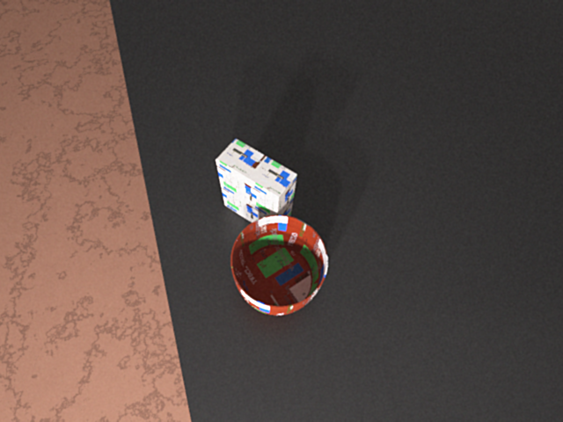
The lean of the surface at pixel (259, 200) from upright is 0 deg.
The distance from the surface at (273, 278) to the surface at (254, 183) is 165 mm.
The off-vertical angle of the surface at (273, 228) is 3 deg.
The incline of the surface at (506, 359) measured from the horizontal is 0 deg.
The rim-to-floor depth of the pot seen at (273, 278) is 95 mm.
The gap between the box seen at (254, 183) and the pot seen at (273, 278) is 6 mm.
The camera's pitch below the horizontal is 63 deg.
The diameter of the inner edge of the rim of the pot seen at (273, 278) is 126 mm.
